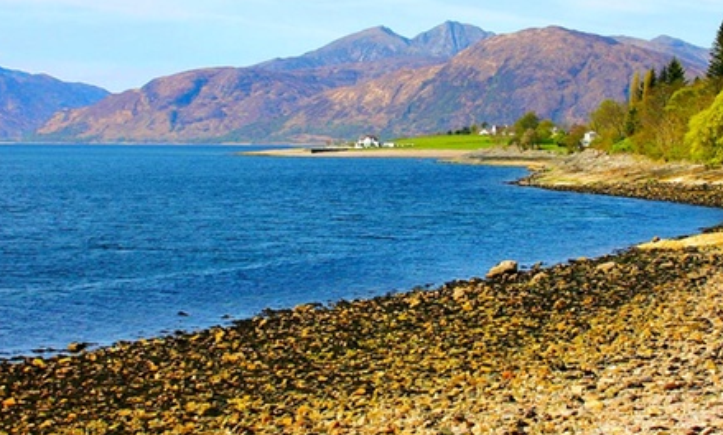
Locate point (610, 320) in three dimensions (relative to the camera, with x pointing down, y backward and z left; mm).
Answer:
(3003, -27878, -7266)

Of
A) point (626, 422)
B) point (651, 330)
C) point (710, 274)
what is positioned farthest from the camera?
point (710, 274)

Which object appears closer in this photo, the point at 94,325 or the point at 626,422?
the point at 626,422

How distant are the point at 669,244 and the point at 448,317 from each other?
72.3ft

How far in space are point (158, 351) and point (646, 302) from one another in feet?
50.8

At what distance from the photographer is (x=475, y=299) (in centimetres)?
3354

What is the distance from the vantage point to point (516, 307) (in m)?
31.3

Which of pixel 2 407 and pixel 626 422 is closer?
pixel 626 422

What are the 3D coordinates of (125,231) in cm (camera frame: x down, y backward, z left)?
(98, -6691, 1656)

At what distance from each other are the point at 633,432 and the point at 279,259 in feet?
117

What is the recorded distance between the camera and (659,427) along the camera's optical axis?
15921mm

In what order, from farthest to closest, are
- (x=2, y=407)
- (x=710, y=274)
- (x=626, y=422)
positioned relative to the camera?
(x=710, y=274)
(x=2, y=407)
(x=626, y=422)

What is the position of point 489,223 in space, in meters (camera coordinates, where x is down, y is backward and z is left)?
(0.43, -71.25, -9.63)

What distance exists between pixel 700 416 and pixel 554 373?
5118mm

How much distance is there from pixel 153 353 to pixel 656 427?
49.4ft

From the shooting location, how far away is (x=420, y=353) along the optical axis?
80.7 feet

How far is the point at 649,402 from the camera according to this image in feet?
58.5

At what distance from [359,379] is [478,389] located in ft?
10.1

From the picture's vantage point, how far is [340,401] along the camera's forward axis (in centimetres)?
2010

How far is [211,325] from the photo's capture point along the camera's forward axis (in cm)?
3190

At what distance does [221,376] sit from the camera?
2323 cm

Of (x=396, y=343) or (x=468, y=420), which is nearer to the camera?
(x=468, y=420)

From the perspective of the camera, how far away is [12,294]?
39601mm
